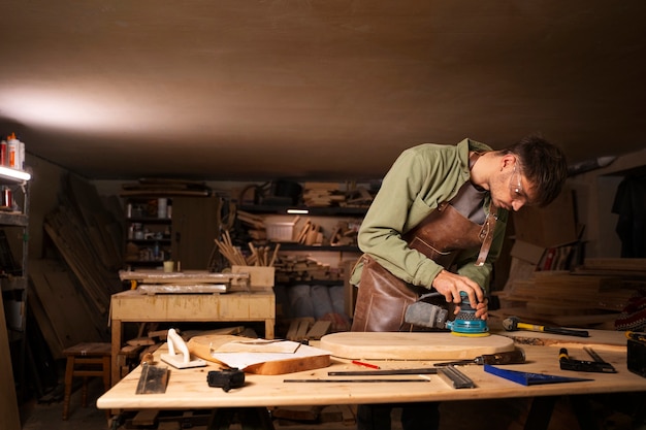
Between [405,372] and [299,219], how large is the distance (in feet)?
27.7

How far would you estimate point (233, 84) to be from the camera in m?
4.19

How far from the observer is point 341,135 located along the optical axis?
19.8ft

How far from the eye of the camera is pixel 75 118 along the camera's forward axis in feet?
17.3

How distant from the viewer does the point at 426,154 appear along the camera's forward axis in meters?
2.33

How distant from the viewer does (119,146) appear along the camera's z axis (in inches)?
268

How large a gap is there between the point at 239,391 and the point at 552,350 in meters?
1.37

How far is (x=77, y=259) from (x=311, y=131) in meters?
4.37

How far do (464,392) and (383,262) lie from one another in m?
0.92

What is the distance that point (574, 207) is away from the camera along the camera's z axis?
7.98 m

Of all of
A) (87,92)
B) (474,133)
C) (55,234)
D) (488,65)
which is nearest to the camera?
(488,65)

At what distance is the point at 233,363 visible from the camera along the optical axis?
1658 millimetres

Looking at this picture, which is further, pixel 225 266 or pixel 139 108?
pixel 225 266

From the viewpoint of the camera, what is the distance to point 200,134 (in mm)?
6043

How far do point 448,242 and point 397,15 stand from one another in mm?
1330

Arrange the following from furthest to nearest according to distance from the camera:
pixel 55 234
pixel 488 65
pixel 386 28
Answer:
pixel 55 234
pixel 488 65
pixel 386 28

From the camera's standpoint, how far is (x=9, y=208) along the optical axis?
16.6ft

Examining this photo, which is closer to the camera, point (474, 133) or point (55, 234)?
point (474, 133)

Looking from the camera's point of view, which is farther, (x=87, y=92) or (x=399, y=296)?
(x=87, y=92)

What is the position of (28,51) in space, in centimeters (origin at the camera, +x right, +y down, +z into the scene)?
(-196, -109, 349)

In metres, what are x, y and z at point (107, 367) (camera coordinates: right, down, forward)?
(-2.03, 1.44, 4.96)

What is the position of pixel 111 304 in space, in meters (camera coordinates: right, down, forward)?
(-1.71, 0.73, 4.25)

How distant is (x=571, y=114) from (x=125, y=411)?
16.3 ft
